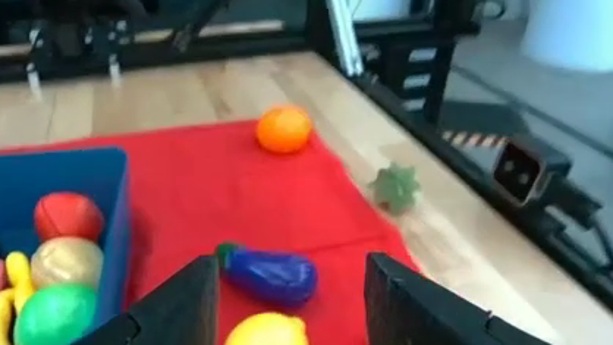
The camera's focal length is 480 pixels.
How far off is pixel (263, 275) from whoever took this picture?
About 29.4 cm.
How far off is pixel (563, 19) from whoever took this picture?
About 325.7 cm.
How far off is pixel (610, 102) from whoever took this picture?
About 279.2 cm.
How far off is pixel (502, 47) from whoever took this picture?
About 359.5 cm.
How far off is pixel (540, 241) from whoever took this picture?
About 37.7 cm.
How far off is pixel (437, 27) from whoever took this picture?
About 80.3 cm.
